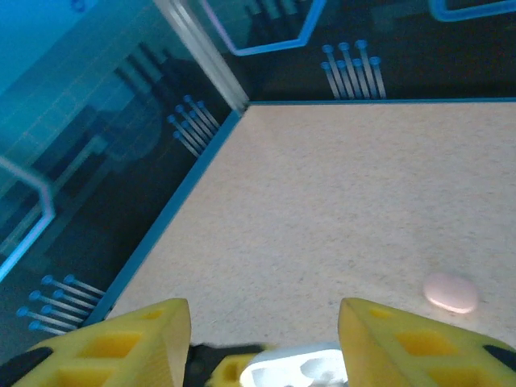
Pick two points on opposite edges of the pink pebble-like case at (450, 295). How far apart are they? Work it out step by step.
Actual size: about 4.9 cm
Edges: (445, 310), (457, 275)
Size in pixels = sqrt((457 - 445)^2 + (310 - 275)^2) = 37 px
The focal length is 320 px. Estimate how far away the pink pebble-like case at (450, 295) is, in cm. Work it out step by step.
Distance = focal length * actual size / size in pixels = 320 * 4.9 / 37 = 42.4 cm
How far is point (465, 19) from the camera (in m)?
0.479
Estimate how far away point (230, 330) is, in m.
0.532
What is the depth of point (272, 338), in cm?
48.9
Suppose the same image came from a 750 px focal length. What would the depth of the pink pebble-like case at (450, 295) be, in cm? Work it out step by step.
Distance = focal length * actual size / size in pixels = 750 * 4.9 / 37 = 99.3 cm
